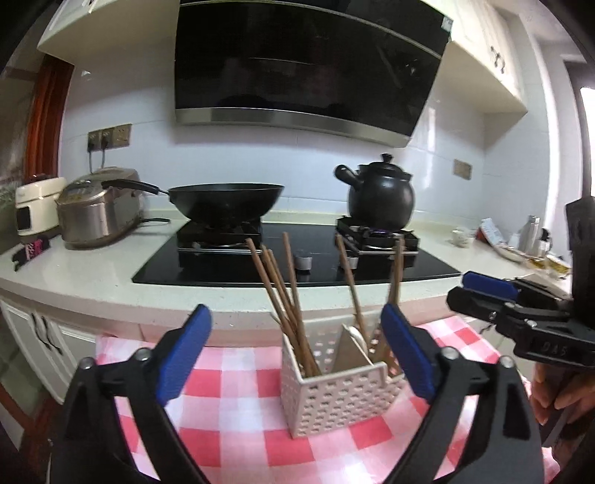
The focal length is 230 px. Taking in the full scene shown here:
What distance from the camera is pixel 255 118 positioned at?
2.263 feet

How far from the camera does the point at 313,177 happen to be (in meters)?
0.889

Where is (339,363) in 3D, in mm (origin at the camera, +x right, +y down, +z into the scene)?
(53, 147, 255)

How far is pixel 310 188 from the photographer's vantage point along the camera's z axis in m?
0.901

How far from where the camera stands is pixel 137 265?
1.379 feet

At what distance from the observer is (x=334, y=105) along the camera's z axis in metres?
0.679

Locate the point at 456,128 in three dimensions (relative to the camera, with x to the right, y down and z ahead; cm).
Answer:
(88.4, -64.4, 91.9)

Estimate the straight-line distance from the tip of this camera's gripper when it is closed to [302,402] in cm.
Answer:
12.1

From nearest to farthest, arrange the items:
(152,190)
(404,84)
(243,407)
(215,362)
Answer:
1. (243,407)
2. (215,362)
3. (152,190)
4. (404,84)

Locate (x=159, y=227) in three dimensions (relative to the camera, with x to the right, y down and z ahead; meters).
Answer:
(-0.480, -0.061, 0.699)

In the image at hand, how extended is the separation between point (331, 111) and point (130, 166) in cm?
81.2

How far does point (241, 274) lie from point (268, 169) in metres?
0.536

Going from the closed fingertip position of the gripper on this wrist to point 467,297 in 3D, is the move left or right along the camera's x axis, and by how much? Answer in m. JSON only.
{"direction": "right", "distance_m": 0.119}

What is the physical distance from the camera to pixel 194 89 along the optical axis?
0.564 meters

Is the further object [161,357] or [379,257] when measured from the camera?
[379,257]

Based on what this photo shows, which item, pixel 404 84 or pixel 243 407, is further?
pixel 404 84

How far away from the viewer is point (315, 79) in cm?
60.1

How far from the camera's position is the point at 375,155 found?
90.5 centimetres

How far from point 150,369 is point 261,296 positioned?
0.317 metres

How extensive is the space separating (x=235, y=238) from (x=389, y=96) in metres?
0.715

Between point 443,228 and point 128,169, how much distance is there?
4.856 ft

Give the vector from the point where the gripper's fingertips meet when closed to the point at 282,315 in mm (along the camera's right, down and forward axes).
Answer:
(-14, 34, 87)

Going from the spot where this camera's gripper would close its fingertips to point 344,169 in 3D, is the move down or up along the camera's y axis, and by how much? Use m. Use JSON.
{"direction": "up", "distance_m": 0.233}

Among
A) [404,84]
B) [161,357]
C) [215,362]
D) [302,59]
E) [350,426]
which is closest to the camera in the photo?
[161,357]

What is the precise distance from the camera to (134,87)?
0.600m

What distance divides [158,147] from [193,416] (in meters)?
0.888
